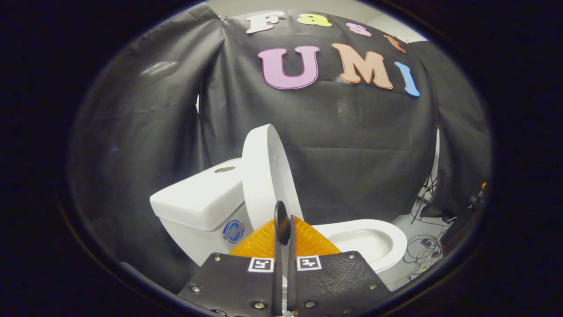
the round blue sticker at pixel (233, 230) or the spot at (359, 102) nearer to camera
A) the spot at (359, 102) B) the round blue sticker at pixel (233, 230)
B)
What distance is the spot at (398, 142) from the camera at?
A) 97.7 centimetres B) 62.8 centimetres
B)
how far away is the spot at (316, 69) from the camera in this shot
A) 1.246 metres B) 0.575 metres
B)
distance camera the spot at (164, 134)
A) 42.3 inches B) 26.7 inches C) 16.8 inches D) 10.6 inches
C)
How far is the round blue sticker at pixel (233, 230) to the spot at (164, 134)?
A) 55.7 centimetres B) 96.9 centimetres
A)
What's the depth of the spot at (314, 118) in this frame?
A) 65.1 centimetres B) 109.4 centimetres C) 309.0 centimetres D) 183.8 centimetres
A)
